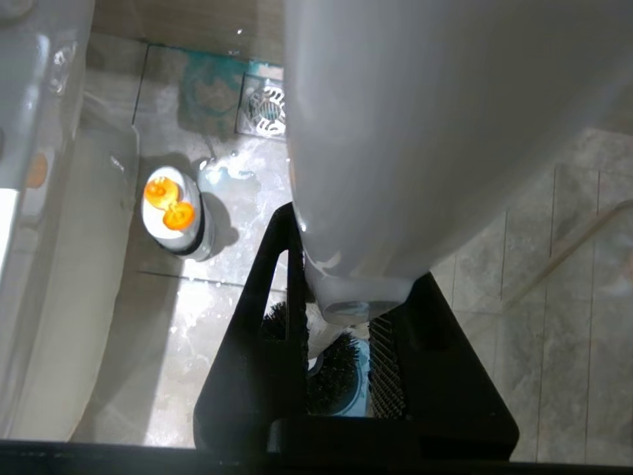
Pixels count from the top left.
depth of the floor drain at (263, 109):
68.8 centimetres
the point at (164, 340) → the floor drain at (263, 109) length:
39.3 centimetres
the point at (127, 64) camera depth:
66.1 centimetres
true distance the point at (177, 35) to the point at (114, 429):
59.6 centimetres
the point at (114, 429) distance from lens:
59.2 centimetres
the point at (159, 266) depth value:
62.7 centimetres
the point at (99, 129) observed depth:
51.4 centimetres
